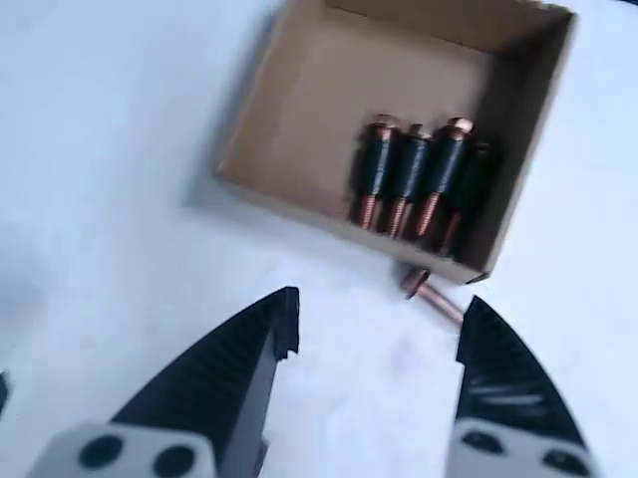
* **less depth (the spot at pixel (x=204, y=87) vs the spot at pixel (x=473, y=200)):** the spot at pixel (x=473, y=200)
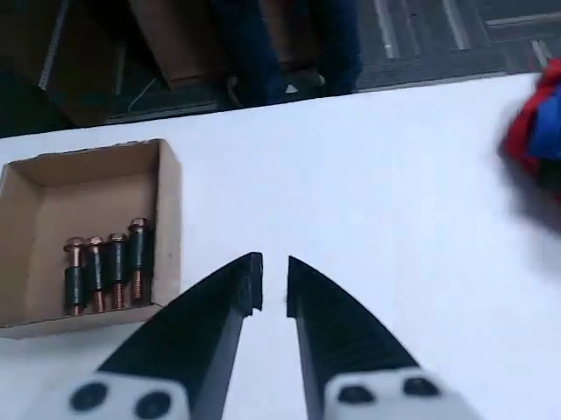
* **less depth (the cloth at (x=536, y=131) vs the spot at pixel (x=152, y=16)):** the cloth at (x=536, y=131)
